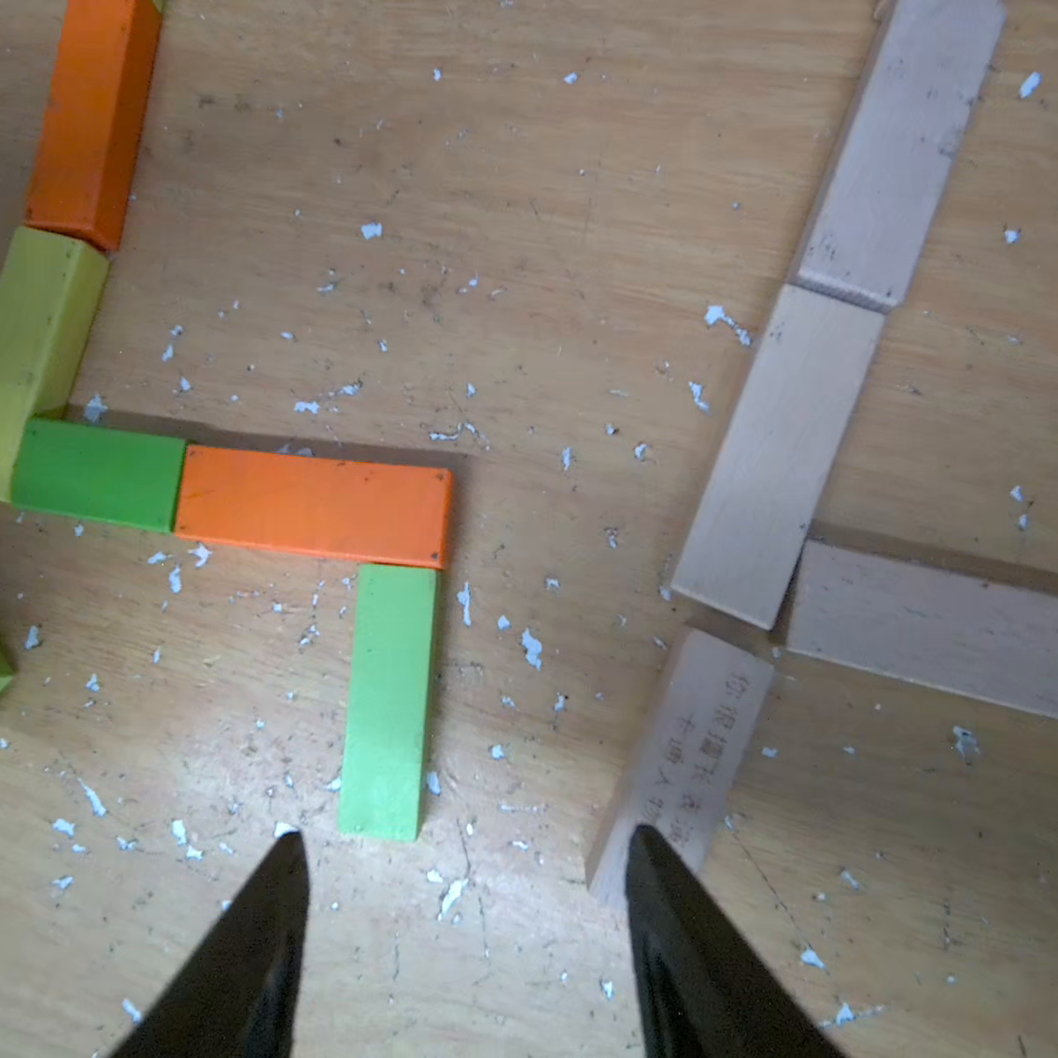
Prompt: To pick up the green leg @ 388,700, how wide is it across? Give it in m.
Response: ~0.025 meters

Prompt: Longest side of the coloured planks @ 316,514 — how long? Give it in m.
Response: ~0.091 meters

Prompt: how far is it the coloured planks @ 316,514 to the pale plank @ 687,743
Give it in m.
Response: ~0.125 meters

